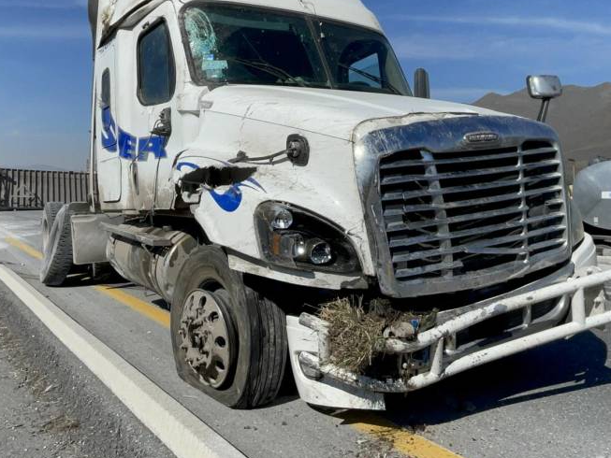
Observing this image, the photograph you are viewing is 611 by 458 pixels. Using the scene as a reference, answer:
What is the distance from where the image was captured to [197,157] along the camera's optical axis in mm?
3887

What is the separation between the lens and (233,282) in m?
3.50

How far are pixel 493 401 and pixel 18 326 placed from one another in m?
4.55

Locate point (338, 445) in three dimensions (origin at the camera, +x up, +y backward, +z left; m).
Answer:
(-1.08, -3.23, -0.16)

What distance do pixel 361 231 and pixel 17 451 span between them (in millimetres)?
2214

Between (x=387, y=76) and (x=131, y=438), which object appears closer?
(x=131, y=438)

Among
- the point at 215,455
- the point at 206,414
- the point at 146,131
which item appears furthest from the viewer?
the point at 146,131

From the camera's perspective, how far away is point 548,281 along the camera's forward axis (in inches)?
143

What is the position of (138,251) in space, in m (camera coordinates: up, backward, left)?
(-0.19, -5.49, 1.44)

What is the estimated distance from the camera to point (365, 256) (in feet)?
9.89

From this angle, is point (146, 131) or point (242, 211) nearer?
point (242, 211)

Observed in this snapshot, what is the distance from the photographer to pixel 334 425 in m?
3.47

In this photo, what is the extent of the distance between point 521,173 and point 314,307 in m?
1.37

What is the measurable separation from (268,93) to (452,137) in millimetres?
1312

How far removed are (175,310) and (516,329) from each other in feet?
6.78

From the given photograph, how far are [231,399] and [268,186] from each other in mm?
1237

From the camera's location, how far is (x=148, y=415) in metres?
3.44

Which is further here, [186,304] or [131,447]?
[186,304]

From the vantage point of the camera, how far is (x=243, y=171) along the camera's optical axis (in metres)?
3.48

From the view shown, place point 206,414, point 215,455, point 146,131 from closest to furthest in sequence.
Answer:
point 215,455, point 206,414, point 146,131

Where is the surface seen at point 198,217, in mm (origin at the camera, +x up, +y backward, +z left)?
(72, -3778, 631)

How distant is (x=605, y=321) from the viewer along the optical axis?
355 centimetres

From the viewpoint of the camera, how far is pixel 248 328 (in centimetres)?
339
